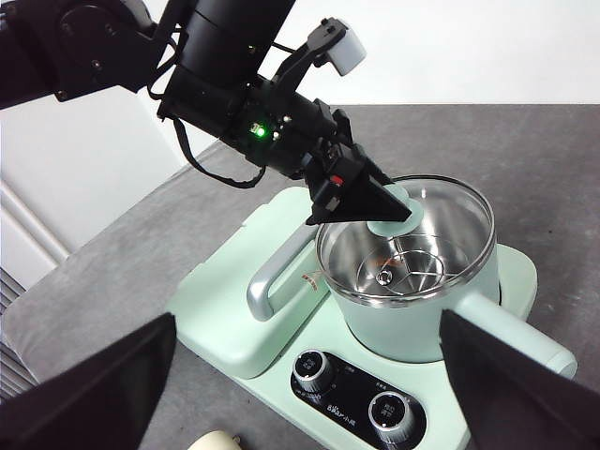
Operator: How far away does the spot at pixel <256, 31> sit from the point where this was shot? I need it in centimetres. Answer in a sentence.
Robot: The range from the camera to the spot at pixel <256, 31> is 26.3 centimetres.
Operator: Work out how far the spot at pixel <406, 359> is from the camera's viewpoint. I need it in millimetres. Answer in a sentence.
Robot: The spot at pixel <406, 359> has a depth from the camera of 376 millimetres.
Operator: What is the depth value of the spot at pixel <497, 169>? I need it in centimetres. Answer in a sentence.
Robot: Relative to the camera, the spot at pixel <497, 169> sits at a depth of 61.3 centimetres.
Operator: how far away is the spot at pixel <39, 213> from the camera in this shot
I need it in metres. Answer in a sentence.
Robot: In camera coordinates, the spot at pixel <39, 213> has a depth of 1.394 metres.
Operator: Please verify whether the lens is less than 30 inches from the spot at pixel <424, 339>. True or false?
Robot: true
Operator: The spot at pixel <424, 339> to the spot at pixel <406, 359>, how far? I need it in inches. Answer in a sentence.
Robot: The spot at pixel <406, 359> lies at a distance from the spot at pixel <424, 339> of about 1.4 inches.
